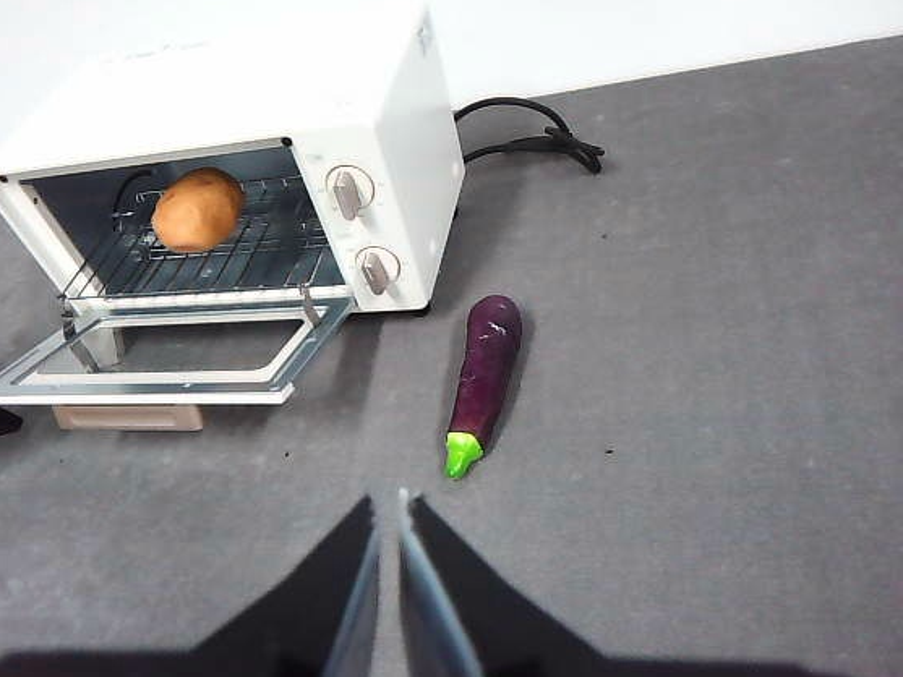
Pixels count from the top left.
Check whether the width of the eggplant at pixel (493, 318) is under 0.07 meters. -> Yes
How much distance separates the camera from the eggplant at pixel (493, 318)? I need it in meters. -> About 0.569 meters.
